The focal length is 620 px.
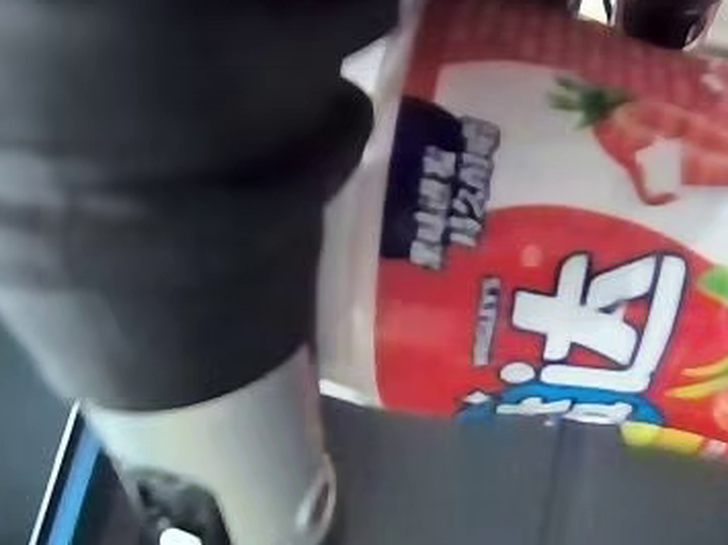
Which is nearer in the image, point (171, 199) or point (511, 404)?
point (171, 199)

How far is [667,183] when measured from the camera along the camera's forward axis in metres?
0.076

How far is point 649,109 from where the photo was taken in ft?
0.254

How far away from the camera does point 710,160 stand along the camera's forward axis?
0.076 m

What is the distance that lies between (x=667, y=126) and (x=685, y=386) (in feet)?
0.116

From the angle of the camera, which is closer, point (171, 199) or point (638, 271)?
point (171, 199)

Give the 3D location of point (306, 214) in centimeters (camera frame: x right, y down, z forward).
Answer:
(-0.6, -0.6, 6.1)

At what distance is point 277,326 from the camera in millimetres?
67

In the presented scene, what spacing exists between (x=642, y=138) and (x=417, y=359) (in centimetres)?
4.2

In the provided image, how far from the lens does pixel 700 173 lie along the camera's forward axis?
76 millimetres

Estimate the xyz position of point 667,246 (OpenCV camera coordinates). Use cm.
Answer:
(3.9, -0.3, 7.7)

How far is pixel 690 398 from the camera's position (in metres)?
0.083

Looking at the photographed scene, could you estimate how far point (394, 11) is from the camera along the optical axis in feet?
0.203

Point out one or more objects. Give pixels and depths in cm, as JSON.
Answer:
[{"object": "strawberry gum bottle", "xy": [681, 287], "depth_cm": 7.7}]

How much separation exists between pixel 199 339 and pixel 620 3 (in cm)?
9.2

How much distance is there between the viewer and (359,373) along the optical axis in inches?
3.43

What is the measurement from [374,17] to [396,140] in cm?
2.0
